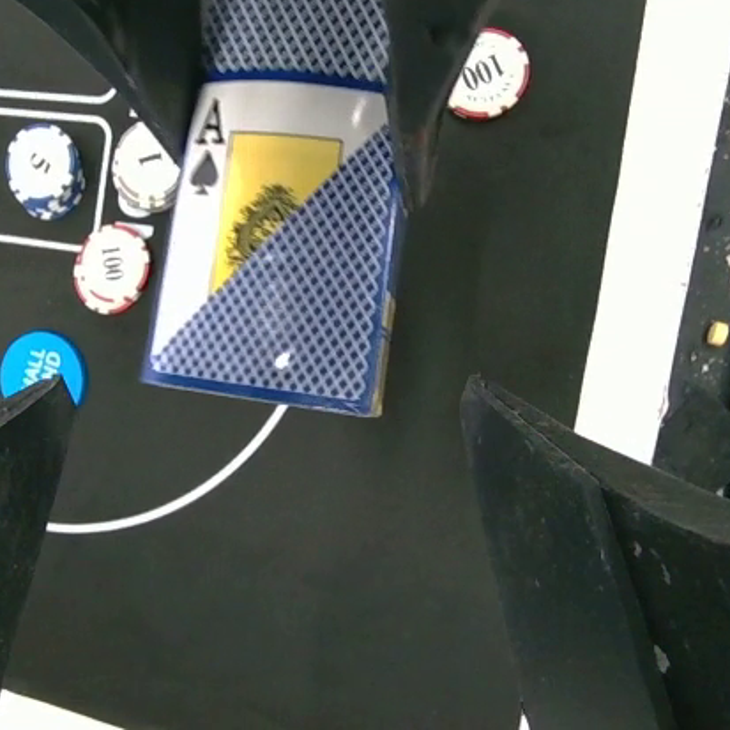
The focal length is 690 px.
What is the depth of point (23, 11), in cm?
37.4
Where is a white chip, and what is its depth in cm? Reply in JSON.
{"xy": [492, 83], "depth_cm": 30.8}
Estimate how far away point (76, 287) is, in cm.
36.5
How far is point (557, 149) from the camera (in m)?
0.308
